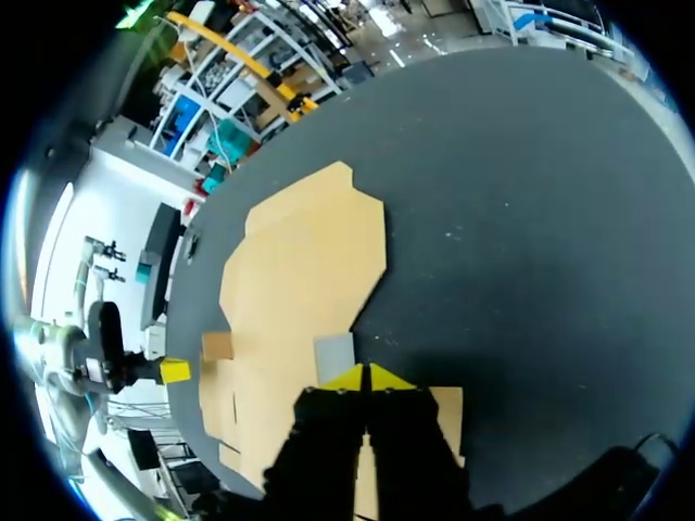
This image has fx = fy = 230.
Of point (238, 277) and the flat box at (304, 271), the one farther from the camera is point (238, 277).
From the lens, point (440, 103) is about 19.1 cm away.
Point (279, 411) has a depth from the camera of 19.2 cm.
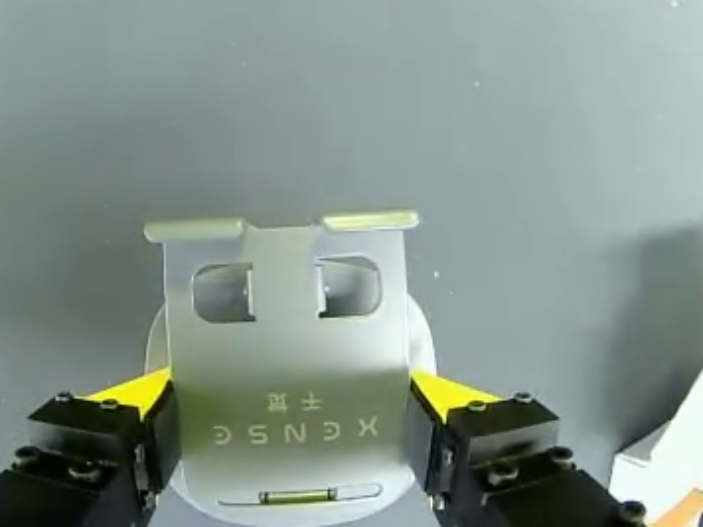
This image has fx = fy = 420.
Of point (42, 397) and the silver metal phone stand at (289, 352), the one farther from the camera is point (42, 397).
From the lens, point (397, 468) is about 10.6 cm away.
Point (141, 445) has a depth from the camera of 7.4 cm.
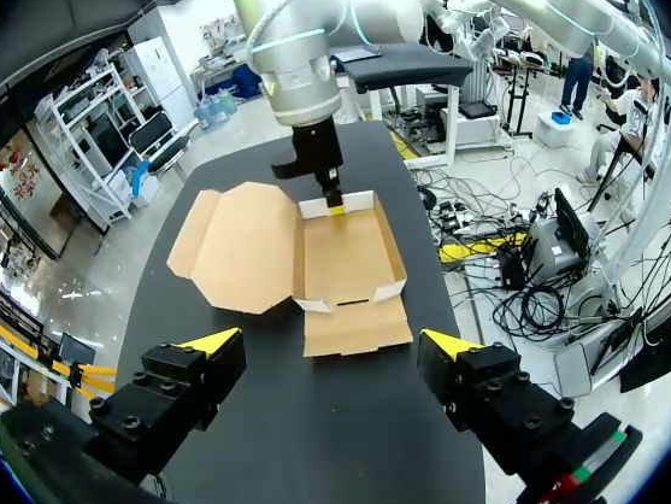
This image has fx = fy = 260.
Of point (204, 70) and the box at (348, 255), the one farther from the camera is point (204, 70).
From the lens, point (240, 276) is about 33.1 cm away.
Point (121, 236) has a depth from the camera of 212.3 cm.
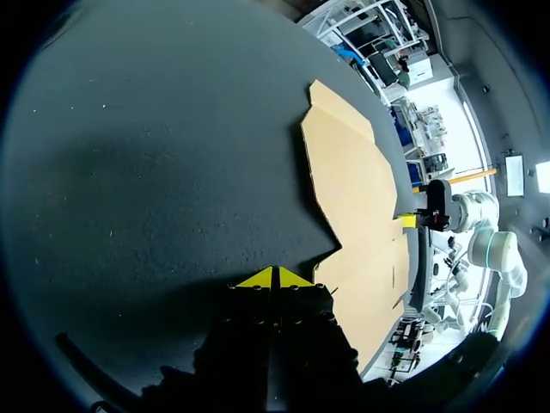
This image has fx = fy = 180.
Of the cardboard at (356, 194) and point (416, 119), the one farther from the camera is point (416, 119).
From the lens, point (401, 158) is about 49.2 cm away.
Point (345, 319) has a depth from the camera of 14.5 cm.
